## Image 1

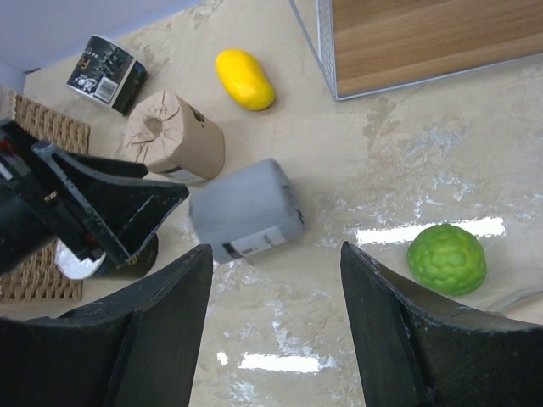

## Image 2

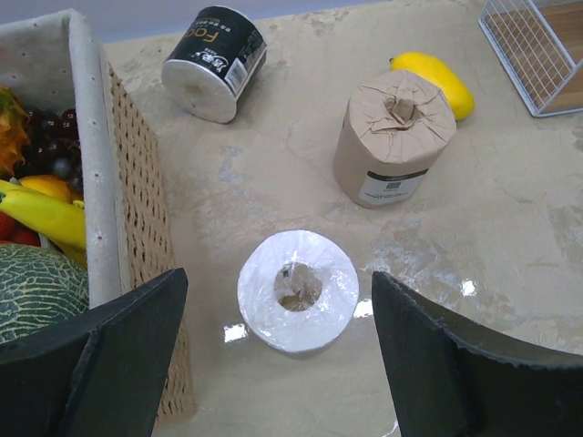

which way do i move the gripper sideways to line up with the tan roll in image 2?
Right
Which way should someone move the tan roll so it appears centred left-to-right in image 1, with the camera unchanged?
Right
